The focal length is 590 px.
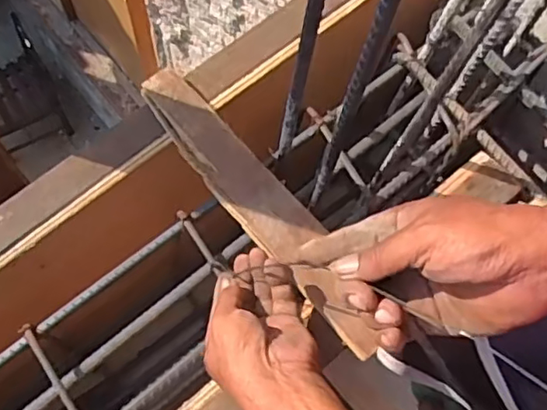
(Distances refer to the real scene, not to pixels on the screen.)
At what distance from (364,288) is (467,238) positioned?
0.231ft

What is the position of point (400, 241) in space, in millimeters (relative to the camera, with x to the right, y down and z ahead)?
(77, 22, 363)

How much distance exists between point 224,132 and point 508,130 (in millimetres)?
485

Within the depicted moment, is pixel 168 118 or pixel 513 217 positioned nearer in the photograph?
pixel 513 217

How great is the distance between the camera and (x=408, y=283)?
0.398 m

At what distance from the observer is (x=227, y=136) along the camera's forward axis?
0.573 meters

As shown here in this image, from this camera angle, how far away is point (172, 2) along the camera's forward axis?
1577mm

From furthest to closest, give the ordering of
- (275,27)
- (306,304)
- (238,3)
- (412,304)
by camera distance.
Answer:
(238,3), (275,27), (306,304), (412,304)

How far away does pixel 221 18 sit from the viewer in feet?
4.654

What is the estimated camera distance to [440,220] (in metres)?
0.355

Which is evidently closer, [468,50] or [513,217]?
[513,217]

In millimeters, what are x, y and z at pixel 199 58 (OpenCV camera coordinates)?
(-219, -432, 1730)

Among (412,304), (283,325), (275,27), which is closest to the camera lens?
(412,304)

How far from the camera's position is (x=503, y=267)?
0.342 metres

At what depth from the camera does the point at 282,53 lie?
612 millimetres

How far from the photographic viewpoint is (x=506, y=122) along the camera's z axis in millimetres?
857

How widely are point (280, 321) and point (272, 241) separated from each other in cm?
8.2

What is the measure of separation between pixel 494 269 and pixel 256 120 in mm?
525

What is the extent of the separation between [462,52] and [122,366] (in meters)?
0.674

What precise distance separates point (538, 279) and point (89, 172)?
395 millimetres

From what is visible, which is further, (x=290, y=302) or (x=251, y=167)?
(x=251, y=167)

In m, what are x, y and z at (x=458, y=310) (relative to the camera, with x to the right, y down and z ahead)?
(0.117, 0.067, 0.379)

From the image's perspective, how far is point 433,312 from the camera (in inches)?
15.43
